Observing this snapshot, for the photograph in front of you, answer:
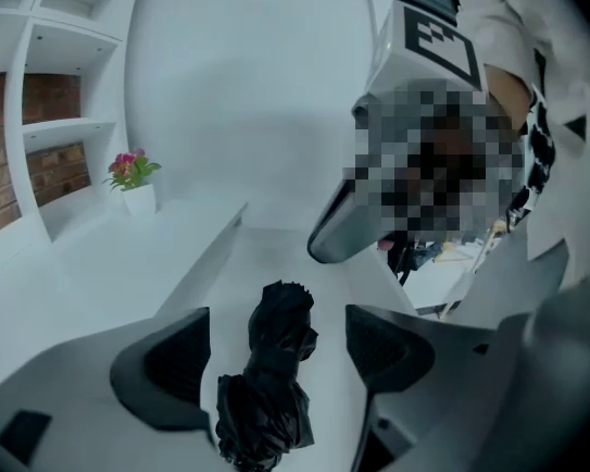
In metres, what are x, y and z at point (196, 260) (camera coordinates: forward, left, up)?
(0.175, 0.117, -0.031)

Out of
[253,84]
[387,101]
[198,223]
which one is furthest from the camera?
[253,84]

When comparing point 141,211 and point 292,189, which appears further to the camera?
point 292,189

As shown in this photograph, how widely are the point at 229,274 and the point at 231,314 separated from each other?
0.105 meters

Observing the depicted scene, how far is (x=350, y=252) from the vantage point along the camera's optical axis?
0.125 meters

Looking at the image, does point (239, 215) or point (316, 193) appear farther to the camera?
point (316, 193)

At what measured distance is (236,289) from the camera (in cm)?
31.0

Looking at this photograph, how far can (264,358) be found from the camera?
159 mm

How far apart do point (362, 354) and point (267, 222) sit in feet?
1.978

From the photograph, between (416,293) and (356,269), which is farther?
(416,293)

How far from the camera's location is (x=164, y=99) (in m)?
0.367

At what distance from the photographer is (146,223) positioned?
249mm

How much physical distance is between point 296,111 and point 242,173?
27.7 centimetres

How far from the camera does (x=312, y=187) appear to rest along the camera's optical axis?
1.864 ft

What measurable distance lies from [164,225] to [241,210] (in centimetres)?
15.9

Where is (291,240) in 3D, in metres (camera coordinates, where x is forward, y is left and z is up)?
(0.399, 0.008, -0.012)

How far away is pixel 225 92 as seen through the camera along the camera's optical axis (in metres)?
0.392

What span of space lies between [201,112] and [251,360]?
2.208 feet

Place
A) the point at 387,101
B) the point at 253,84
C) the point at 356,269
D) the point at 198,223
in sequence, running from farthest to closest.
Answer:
the point at 253,84 > the point at 356,269 > the point at 198,223 > the point at 387,101

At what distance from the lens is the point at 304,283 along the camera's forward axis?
13.29 inches

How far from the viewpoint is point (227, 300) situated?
28.6 centimetres

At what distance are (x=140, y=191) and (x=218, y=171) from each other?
31.7cm

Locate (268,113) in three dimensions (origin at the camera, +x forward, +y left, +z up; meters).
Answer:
(0.439, 0.077, 0.391)
